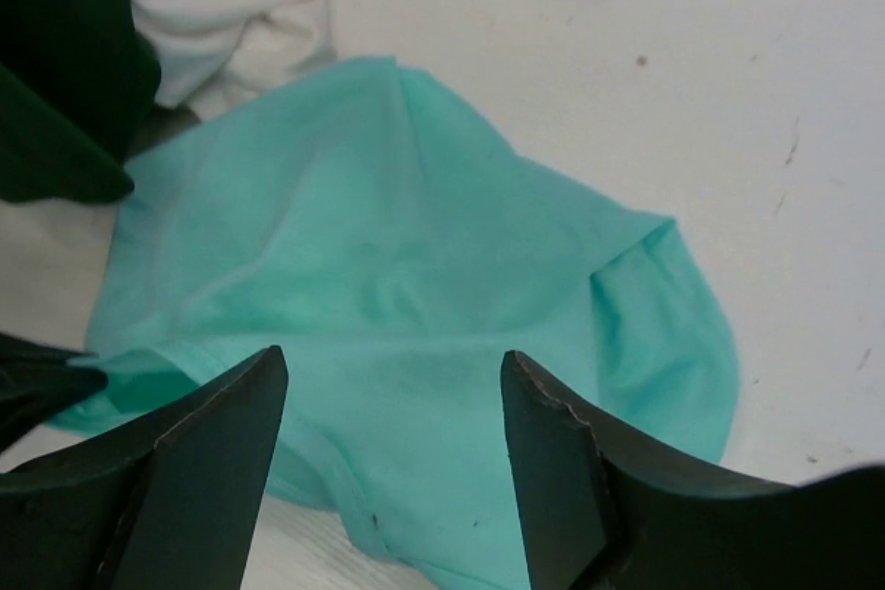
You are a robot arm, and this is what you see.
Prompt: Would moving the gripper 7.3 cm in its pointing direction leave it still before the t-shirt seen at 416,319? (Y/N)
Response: Y

